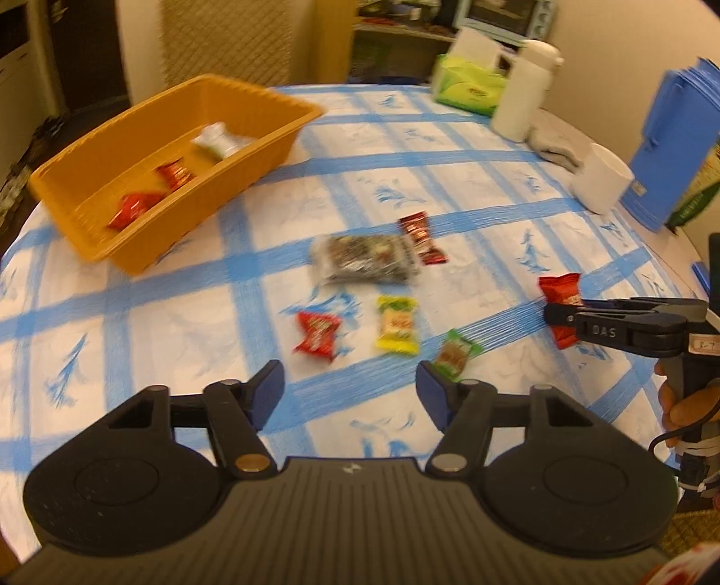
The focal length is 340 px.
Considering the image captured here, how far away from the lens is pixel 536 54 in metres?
0.363

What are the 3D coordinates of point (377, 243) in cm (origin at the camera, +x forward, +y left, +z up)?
(27.1, -2.1, 3.3)

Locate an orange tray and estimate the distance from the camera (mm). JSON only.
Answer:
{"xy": [135, 180], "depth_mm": 315}

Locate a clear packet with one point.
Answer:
(365, 259)

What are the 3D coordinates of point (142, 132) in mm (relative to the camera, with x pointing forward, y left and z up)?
(321, 255, 185)

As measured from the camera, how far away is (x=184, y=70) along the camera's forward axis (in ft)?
2.654

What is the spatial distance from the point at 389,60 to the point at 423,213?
1.264m

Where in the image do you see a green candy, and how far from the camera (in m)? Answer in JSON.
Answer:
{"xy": [455, 356], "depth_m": 0.227}

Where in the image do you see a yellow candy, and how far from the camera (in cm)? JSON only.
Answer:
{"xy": [396, 326], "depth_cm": 23.9}

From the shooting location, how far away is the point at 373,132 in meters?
0.427

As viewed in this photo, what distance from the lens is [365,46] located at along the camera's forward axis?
44.14 inches

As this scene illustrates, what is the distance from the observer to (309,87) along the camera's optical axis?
0.502 metres

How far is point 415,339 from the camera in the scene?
24.0 centimetres

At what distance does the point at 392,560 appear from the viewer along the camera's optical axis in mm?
36

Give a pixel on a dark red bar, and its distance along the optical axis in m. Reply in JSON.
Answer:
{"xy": [421, 239], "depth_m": 0.292}

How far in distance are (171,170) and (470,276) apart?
31.6 centimetres

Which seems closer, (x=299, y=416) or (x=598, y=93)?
(x=299, y=416)

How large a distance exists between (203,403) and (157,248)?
0.693 ft

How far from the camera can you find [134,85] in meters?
0.925

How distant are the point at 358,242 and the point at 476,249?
12.5 centimetres

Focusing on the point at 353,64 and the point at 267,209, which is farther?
the point at 353,64

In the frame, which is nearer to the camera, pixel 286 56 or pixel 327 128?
pixel 327 128
